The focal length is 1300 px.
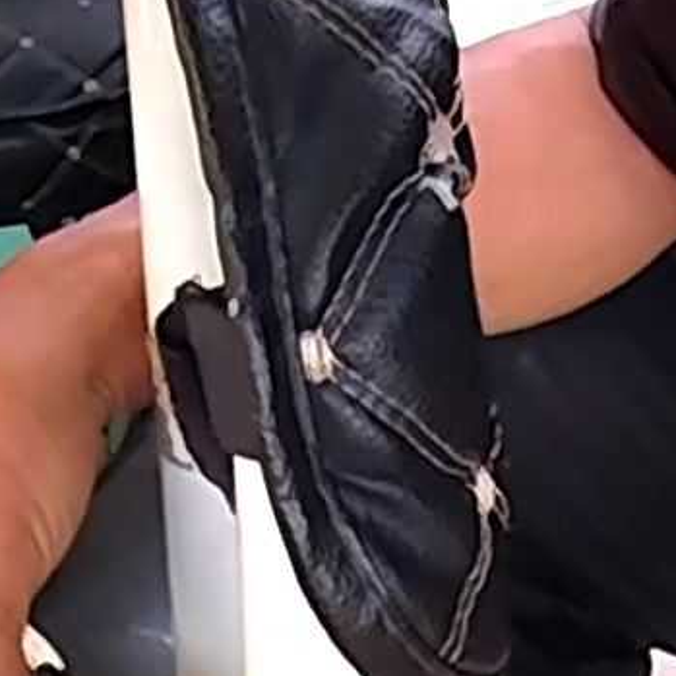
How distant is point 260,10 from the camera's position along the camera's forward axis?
19.1cm

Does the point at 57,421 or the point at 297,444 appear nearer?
the point at 297,444

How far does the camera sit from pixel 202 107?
18.5cm

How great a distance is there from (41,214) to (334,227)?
52.0 centimetres

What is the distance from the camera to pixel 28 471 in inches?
12.24

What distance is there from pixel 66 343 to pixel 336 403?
6.03 inches

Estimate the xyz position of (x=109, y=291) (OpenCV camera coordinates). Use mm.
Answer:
(-60, -12, 342)

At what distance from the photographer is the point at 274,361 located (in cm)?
18.5

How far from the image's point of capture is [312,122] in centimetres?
19.0

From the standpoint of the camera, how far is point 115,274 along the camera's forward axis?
344 mm

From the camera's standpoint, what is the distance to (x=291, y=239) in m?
0.188

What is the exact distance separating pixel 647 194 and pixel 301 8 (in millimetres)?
269

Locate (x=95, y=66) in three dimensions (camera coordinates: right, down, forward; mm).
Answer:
(-126, -141, 665)

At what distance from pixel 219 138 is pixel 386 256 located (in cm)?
3.0

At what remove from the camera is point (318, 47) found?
0.192m

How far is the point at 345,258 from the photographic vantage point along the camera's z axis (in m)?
0.188

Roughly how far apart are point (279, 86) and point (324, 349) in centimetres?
3.9

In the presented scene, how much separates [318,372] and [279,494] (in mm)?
18

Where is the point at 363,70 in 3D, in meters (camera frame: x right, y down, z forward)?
(0.004, -0.040, 0.193)
